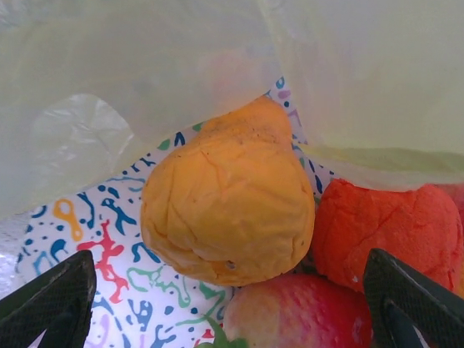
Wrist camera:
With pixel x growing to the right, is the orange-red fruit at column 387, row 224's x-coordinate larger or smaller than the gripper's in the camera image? larger
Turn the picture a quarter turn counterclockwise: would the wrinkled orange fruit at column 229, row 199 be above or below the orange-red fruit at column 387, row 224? below
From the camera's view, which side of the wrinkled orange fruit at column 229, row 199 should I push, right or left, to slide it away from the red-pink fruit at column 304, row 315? right
